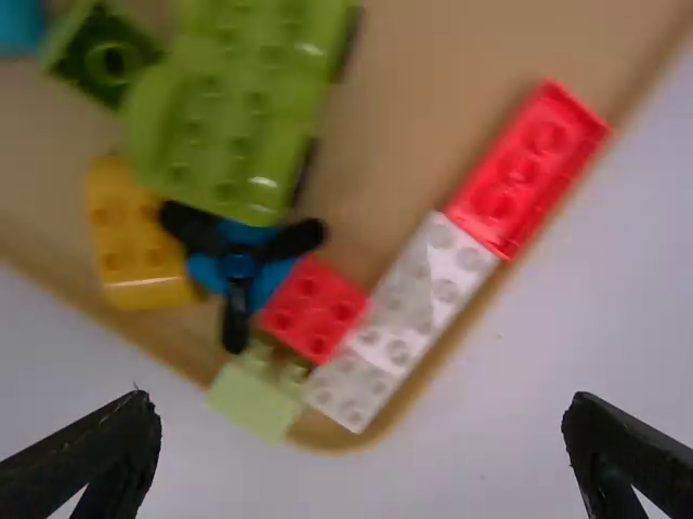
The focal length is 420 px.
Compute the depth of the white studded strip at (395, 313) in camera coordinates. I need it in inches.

6.7 inches

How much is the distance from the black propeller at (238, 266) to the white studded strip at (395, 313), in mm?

63 millimetres

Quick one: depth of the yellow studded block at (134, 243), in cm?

15.1 centimetres

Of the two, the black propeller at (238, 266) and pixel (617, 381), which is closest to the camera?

the black propeller at (238, 266)

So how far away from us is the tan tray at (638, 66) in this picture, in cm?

17.0 centimetres

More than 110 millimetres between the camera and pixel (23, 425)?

yes

